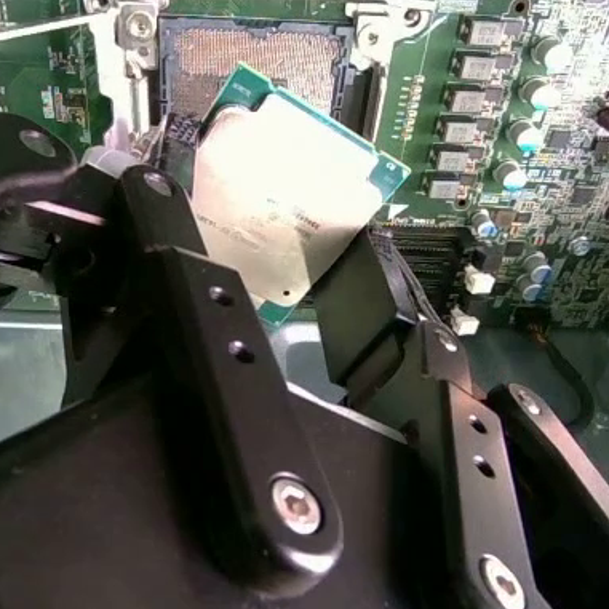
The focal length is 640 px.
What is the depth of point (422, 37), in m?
0.196
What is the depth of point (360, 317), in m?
0.142
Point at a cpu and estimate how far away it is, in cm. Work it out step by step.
Location: (280, 173)
Edge pixels: (197, 145), (347, 243)
Size in pixels = √((347 − 197)² + (243 − 145)²) = 179 px
Real size ≈ 4.4 cm
Depth = focal length × real size / size in pixels = 640 × 4.4 / 179 = 15.7 cm
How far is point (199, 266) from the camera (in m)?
0.095
